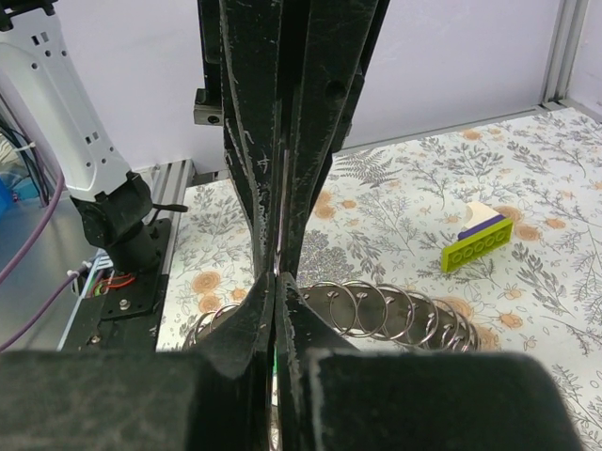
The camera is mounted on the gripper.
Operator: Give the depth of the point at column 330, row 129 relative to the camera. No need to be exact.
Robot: 6 inches
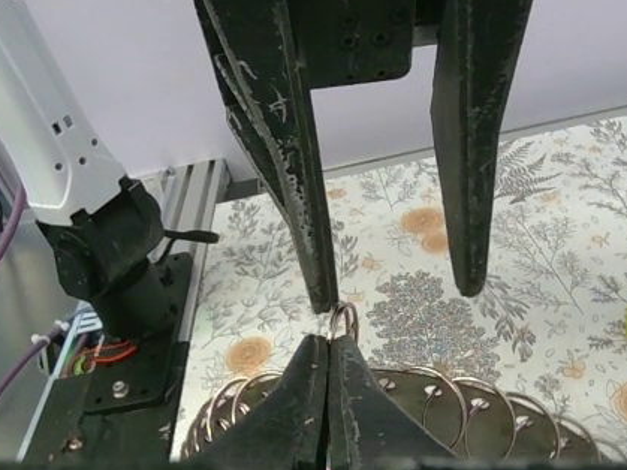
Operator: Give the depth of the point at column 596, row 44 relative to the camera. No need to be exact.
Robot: 30 inches
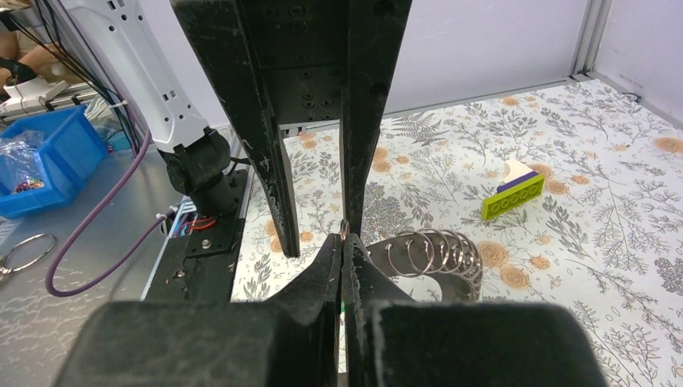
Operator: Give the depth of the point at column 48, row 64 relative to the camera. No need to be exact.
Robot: 45 inches
